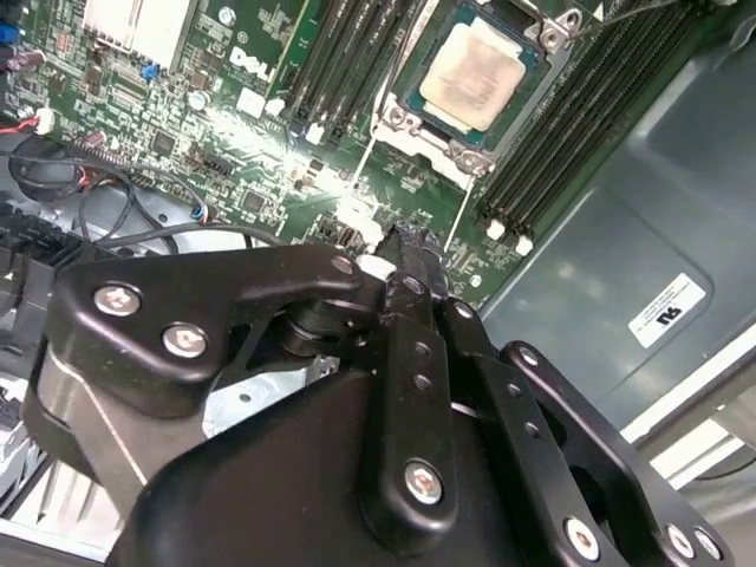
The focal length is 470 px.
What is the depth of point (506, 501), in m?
0.075
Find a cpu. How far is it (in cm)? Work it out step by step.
Pixel: (473, 77)
Opposite edges: (437, 54), (508, 99)
Size in the image = √((508 − 437)² + (99 − 54)²) = 84 px
Physical size ≈ 4.3 cm
Distance from the camera = focal length × physical size ÷ size in the image = 470 × 4.3 ÷ 84 = 24.1 cm
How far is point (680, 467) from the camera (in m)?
0.417
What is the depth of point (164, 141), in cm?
26.3
